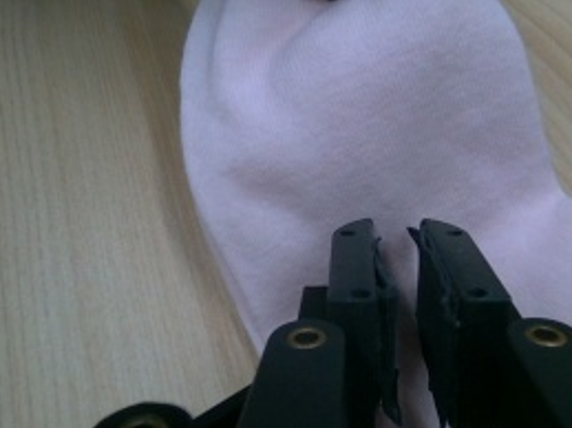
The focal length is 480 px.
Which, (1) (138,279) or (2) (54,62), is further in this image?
(2) (54,62)

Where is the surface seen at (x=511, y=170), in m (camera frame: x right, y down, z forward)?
(0.050, -0.010, 0.102)

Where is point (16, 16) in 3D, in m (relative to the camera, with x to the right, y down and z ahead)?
(-0.090, -0.067, 0.178)

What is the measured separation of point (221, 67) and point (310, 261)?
0.147 feet

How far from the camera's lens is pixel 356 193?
0.10 m

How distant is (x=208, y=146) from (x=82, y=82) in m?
0.08

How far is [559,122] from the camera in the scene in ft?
0.44

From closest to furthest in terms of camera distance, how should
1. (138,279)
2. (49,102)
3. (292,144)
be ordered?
(292,144), (138,279), (49,102)

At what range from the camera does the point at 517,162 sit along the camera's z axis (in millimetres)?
101

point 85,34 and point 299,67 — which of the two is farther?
point 85,34

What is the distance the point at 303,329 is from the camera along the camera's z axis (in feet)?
0.20

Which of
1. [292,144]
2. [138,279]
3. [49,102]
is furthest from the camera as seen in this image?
[49,102]

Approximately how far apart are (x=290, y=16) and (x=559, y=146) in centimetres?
8.4

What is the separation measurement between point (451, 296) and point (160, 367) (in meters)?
0.07

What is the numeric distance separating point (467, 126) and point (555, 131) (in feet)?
0.18

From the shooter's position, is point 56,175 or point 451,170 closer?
point 451,170

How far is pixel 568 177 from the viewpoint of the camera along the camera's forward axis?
0.12 metres

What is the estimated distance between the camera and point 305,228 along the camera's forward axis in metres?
0.10

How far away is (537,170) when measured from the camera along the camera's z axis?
0.334ft

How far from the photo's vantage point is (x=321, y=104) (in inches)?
4.04

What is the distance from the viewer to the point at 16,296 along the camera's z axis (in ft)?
0.40

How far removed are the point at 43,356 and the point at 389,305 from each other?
3.29 inches

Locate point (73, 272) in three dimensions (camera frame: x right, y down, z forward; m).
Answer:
(-0.050, 0.014, 0.123)
